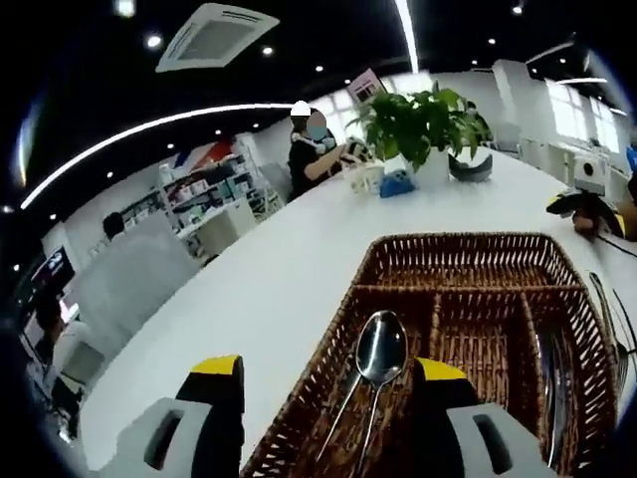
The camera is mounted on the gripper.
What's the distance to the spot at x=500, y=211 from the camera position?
About 0.322 metres
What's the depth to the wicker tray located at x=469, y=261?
About 0.227 metres
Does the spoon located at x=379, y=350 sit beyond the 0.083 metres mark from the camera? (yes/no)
Yes
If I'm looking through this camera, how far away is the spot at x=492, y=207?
About 0.346 metres
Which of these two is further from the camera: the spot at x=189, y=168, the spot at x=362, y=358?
The spot at x=189, y=168
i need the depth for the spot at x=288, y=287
About 0.349 metres
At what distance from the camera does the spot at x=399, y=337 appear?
About 0.162 metres
